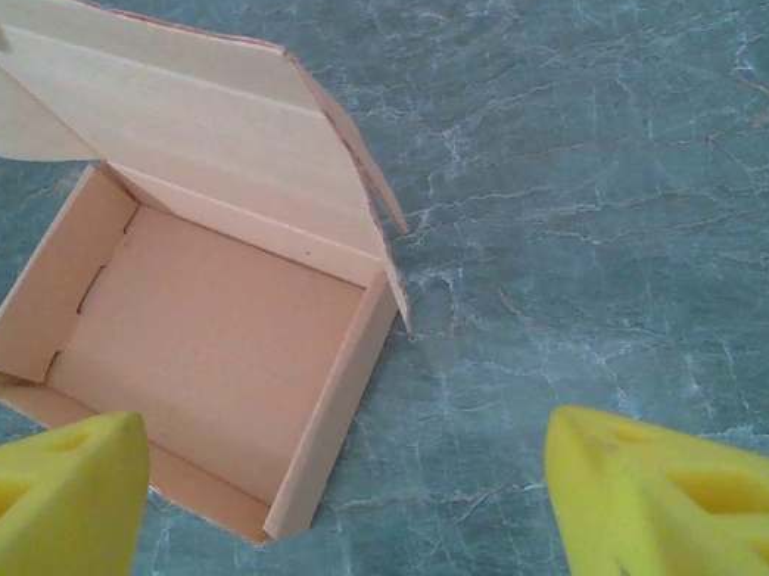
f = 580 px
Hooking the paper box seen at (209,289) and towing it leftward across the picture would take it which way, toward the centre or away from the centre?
Away from the centre.

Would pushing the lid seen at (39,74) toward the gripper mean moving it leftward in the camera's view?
No.

